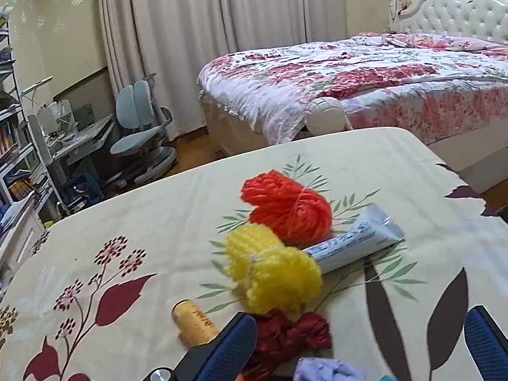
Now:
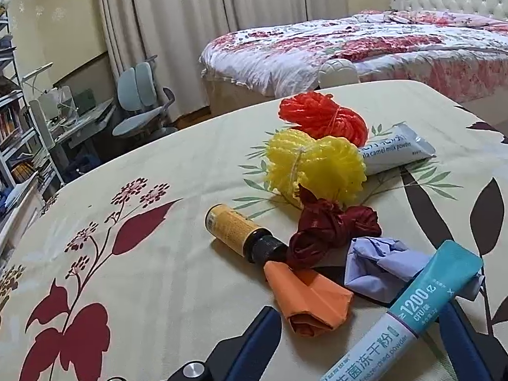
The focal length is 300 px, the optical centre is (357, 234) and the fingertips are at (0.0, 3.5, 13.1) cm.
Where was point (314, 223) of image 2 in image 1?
[262, 346]
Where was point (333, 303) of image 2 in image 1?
out of view
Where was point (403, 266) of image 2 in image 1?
out of view
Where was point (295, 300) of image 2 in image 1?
out of view
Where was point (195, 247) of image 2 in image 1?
[164, 337]
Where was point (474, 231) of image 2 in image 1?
[429, 341]
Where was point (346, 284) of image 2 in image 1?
out of view
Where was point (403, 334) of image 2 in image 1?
out of view
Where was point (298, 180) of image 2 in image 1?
[251, 289]
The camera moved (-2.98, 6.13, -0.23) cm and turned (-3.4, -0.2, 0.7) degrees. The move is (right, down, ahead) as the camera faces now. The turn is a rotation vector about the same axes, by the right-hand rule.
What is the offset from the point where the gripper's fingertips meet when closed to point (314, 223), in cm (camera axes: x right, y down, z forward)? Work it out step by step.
In image 1: (262, 346)
Lens distortion: too large to triangulate
Estimated depth ≈ 17.1 cm
Right of the camera = (x − centre x) × depth / focal length = (314 − 357) × 17.1 / 300 = -2.5 cm
Down from the camera = (y − centre y) × depth / focal length = (223 − 234) × 17.1 / 300 = -0.6 cm
Offset = (right, down, depth) − fingertips = (-2.5, -0.6, 17.1) − (0.0, 3.5, 13.1) = (-2.5, -4.1, 4.0) cm
If I closed now, would that point be between the fingertips? no
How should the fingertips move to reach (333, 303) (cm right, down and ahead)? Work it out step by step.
In image 1: out of view, so can't triangulate
Estimated depth ≈ 14.5 cm
Right of the camera = (x − centre x) × depth / focal length = (333 − 357) × 14.5 / 300 = -1.2 cm
Down from the camera = (y − centre y) × depth / focal length = (303 − 234) × 14.5 / 300 = 3.3 cm
Offset = (right, down, depth) − fingertips = (-1.2, 3.3, 14.5) − (0.0, 3.5, 13.1) = (-1.2, -0.2, 1.4) cm
If I closed now, would that point be between the fingertips? maybe
